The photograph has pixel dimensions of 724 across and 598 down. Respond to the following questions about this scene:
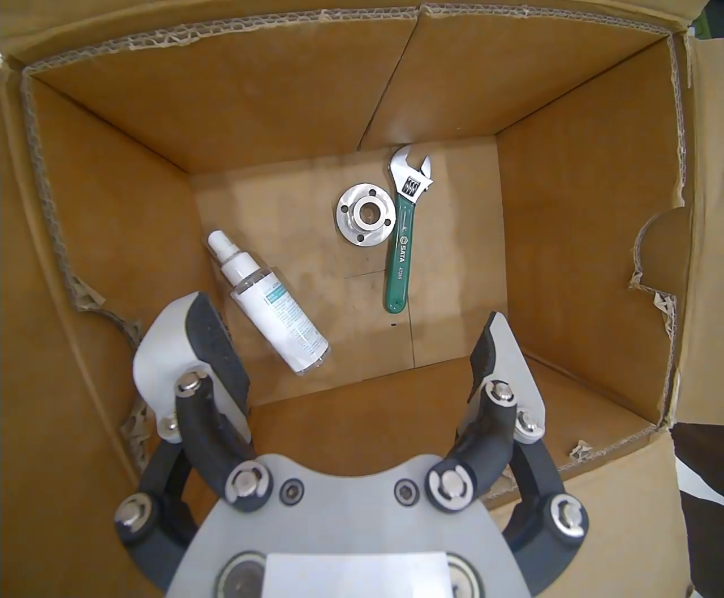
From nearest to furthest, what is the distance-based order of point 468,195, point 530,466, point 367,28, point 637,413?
point 530,466, point 367,28, point 637,413, point 468,195

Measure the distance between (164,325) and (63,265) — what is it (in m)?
0.05

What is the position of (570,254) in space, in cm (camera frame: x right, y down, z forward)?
(16.7, -3.7, 20.0)

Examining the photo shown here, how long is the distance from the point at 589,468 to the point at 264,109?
27.3cm

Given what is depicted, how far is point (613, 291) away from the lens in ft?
0.57

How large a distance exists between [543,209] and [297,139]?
0.20 meters

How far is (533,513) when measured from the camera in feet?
0.21

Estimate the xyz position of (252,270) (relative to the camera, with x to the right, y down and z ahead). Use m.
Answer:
(-0.072, -0.024, 0.195)

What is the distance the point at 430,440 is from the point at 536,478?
13.5 centimetres

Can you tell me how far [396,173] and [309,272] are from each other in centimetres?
11.1

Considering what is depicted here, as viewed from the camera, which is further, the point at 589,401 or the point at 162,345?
the point at 589,401

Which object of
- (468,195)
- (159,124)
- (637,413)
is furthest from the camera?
(468,195)

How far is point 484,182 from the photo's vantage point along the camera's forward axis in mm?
244

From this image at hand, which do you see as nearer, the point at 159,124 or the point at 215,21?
the point at 215,21

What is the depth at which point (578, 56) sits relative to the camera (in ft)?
0.42

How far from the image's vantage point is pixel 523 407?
3.22 inches

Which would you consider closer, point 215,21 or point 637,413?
point 215,21

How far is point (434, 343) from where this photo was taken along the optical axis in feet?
0.89

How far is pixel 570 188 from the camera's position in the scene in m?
0.19

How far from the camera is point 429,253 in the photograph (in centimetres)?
25.1

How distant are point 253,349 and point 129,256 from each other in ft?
0.44

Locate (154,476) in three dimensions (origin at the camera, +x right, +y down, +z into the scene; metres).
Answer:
(-0.057, 0.050, 0.073)

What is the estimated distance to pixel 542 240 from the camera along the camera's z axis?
222mm
